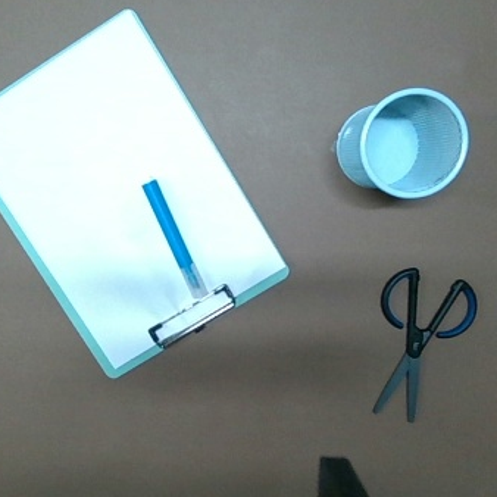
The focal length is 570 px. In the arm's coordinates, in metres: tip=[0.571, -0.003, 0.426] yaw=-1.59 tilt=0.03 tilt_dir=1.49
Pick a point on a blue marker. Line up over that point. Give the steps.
Blue marker: pixel (196, 284)
Going straight down, the gripper lands at: (194, 275)
Error right in the picture ≈ 0.002 m
Error up in the picture ≈ -0.009 m
Picture right, in the arm's axes = (cos(yaw), sin(yaw)) = (cos(-1.59), sin(-1.59)) = (-0.019, -1.000)
Picture up, in the arm's axes = (-sin(yaw), cos(yaw)) = (1.000, -0.019)
Move = error right × picture right + error up × picture up = 0.002 × (-0.019, -1.000) + (-0.009) × (1.000, -0.019) = (-0.009, -0.002) m
New position = tip + move = (0.571, -0.003) + (-0.009, -0.002) = (0.562, -0.005) m
Distance to move = √((-0.009)² + (-0.002)²) = 0.009 m
Lined up before the move (within 0.02 m)? 0.009 < 0.02, so yes
